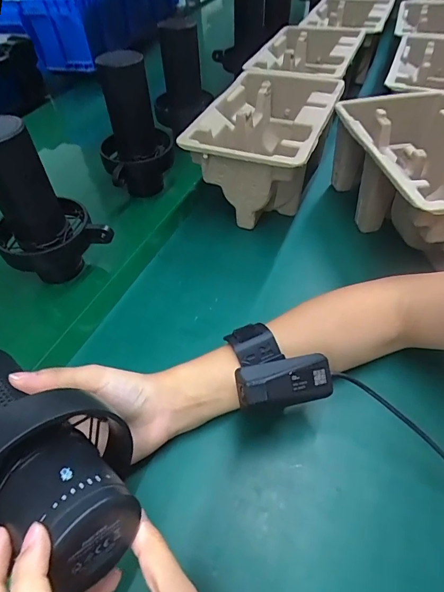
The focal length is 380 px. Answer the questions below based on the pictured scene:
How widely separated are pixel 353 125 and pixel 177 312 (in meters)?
0.289

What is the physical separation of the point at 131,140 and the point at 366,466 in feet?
1.458

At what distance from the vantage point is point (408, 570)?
0.255 metres

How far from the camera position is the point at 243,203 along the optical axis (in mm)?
446

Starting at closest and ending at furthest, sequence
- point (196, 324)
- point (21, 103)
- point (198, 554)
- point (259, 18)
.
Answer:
1. point (198, 554)
2. point (196, 324)
3. point (259, 18)
4. point (21, 103)

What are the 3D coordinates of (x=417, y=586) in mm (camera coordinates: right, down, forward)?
(129, 192, 250)

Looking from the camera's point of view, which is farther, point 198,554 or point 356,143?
point 356,143

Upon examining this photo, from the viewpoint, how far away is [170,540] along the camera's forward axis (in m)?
0.263

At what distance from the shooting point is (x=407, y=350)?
0.345m

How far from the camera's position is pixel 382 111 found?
1.443ft

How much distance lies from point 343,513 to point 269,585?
71 mm

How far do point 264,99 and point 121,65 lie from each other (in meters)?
0.186

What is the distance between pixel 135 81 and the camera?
426 mm

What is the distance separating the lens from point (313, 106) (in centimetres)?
45.5

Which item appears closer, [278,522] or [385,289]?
[278,522]

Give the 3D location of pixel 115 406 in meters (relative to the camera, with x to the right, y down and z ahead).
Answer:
(-0.076, 0.079, 0.269)

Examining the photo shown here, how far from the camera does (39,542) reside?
0.524ft

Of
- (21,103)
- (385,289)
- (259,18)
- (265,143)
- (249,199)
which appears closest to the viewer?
(385,289)

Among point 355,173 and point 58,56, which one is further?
point 58,56

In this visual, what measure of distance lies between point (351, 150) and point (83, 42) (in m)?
0.600

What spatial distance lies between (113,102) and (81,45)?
1.368 ft

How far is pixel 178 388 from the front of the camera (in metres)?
0.289

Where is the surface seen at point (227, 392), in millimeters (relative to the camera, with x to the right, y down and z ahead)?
(4, 76, 299)
